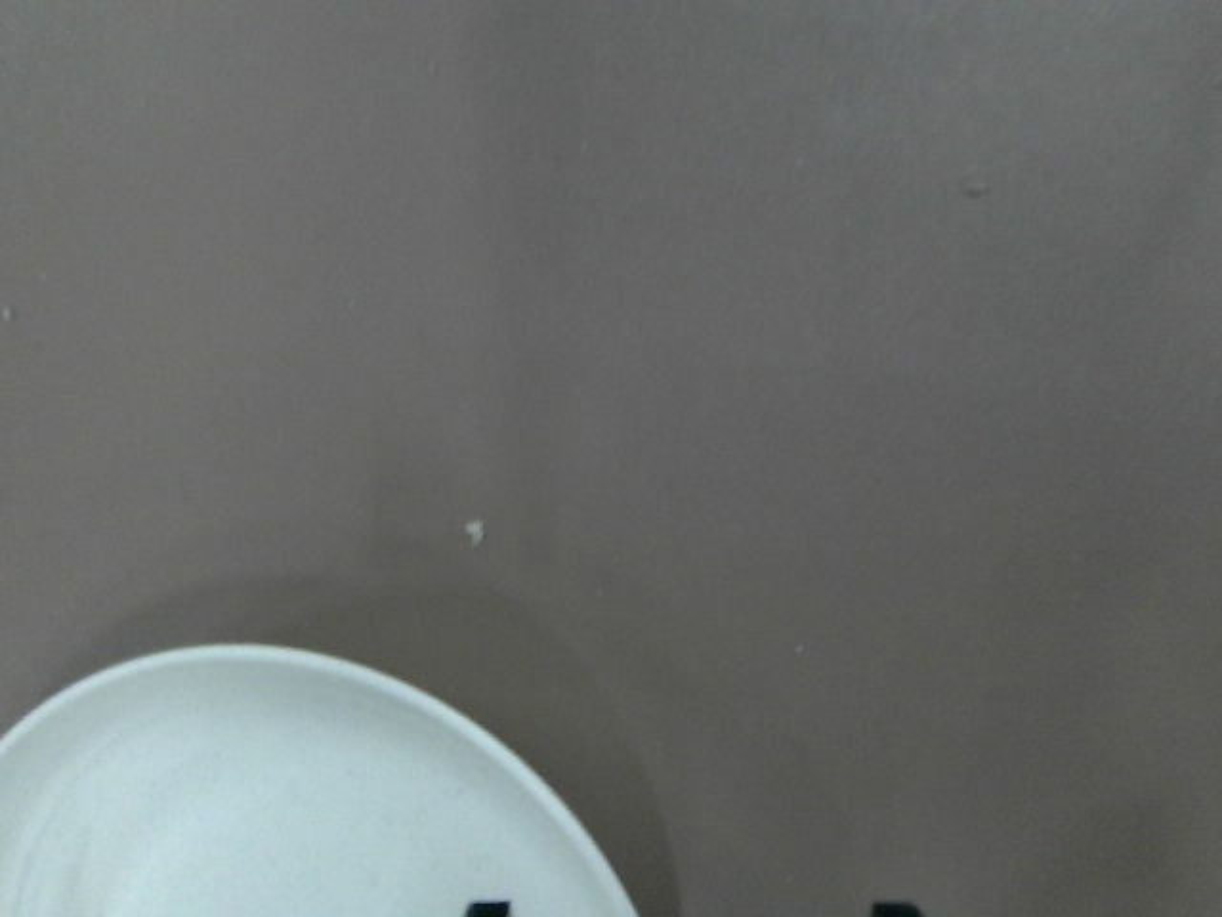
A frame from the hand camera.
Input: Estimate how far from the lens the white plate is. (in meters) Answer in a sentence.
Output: The white plate appears at a camera distance of 0.230 metres.
